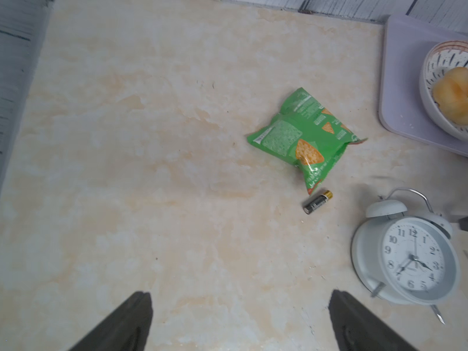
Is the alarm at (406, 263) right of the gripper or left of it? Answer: With the gripper as reference, the alarm at (406, 263) sits to the right.
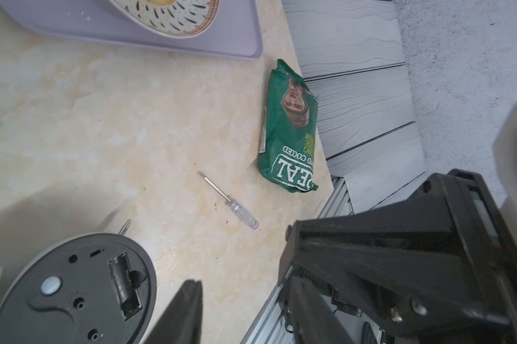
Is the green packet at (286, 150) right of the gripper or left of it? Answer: With the gripper as reference, the green packet at (286, 150) sits to the right.
